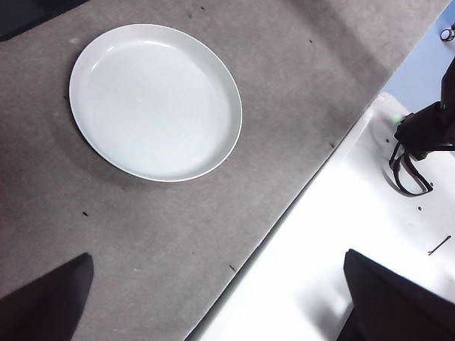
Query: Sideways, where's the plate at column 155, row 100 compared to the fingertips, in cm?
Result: left: 7.4
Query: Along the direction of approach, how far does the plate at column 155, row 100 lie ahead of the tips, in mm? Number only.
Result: 284
